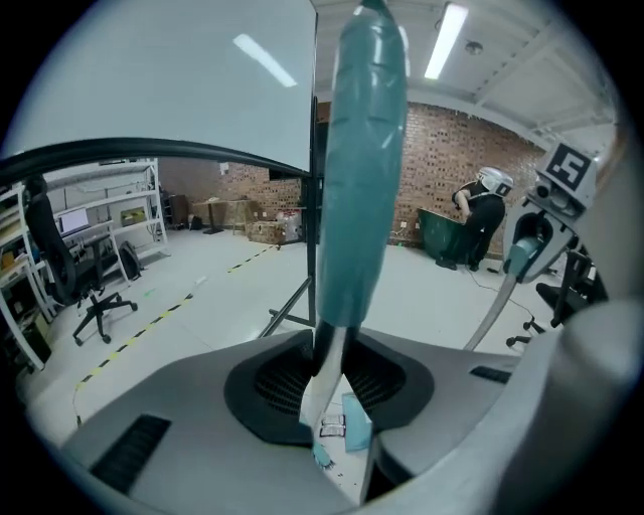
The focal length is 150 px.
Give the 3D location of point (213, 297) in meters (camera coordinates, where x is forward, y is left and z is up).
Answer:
(1.050, 0.871, -0.332)

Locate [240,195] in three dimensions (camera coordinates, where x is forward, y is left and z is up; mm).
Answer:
(2880, 1722, 1286)

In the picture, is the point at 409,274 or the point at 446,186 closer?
the point at 409,274

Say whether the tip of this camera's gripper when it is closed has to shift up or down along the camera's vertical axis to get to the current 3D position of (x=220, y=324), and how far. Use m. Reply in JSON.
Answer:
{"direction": "down", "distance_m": 0.384}

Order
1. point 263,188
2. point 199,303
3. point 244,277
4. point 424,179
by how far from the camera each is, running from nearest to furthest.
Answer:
point 199,303 < point 244,277 < point 424,179 < point 263,188

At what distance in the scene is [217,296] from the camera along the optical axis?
107.0cm

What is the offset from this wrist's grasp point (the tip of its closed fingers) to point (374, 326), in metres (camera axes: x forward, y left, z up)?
(0.780, -0.327, -0.396)

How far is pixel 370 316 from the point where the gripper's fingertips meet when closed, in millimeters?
994

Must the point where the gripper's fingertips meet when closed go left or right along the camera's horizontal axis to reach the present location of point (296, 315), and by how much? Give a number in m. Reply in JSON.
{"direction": "left", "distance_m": 0.179}

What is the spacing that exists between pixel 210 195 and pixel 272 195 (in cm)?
183.6

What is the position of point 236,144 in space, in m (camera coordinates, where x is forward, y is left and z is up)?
(0.207, 0.147, 0.194)

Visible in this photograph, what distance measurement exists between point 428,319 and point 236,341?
124.7 centimetres

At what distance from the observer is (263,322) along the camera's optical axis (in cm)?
87.9

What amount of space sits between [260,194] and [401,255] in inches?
108.94

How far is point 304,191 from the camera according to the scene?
79.41 inches

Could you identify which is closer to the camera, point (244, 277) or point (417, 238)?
point (244, 277)

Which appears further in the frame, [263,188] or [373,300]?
[263,188]

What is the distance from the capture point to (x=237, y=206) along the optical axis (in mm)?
2733

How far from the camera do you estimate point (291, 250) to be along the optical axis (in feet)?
6.757

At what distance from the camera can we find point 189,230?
10.722ft

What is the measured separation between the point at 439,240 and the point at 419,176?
3.456ft

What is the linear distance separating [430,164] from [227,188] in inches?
153.19

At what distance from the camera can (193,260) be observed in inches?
65.32

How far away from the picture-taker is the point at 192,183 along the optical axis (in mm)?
3115

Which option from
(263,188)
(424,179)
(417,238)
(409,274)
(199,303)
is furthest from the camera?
(263,188)

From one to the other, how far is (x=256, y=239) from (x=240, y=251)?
0.448 metres

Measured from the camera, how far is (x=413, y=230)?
2285mm
